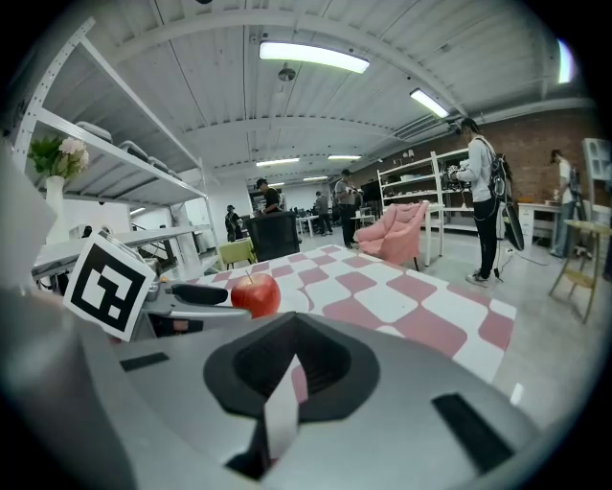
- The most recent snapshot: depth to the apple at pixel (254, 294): 0.21 m
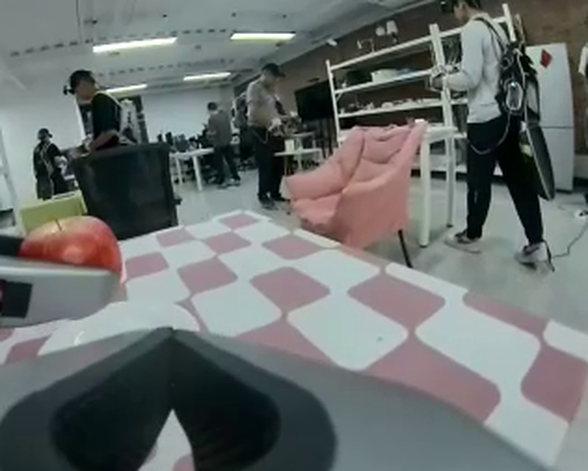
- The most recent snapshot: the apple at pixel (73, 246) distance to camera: 0.15 m
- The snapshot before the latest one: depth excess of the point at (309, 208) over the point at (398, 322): 5.54 m
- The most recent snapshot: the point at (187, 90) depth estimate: 4.74 m
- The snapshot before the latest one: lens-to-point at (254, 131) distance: 2.54 m
